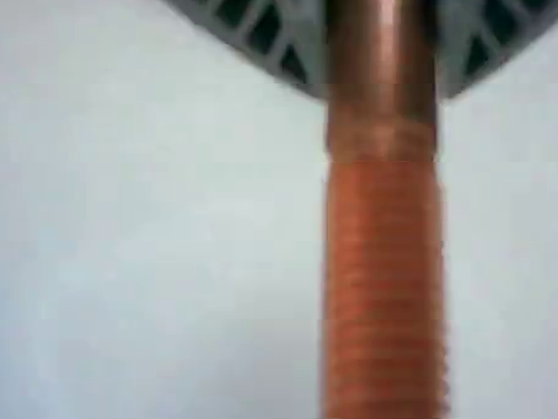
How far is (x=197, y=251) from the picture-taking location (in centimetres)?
18.6

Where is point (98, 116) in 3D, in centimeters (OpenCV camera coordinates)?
(-5.3, -2.8, 16.2)

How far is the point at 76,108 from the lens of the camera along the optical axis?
16.1 centimetres

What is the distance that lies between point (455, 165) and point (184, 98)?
78mm

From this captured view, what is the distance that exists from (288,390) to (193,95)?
12.2 centimetres

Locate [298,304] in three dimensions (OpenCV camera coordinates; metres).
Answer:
(0.006, 0.032, 0.195)

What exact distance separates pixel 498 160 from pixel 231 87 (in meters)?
0.076

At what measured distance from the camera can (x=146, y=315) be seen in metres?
0.204

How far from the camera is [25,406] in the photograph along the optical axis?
19.9cm

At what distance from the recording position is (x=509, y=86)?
149mm

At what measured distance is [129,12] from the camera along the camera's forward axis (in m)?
0.145

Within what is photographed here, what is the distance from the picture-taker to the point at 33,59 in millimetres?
153

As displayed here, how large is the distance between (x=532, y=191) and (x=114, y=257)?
13.2cm

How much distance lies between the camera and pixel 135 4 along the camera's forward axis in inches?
5.65

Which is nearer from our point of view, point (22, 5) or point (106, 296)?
point (22, 5)
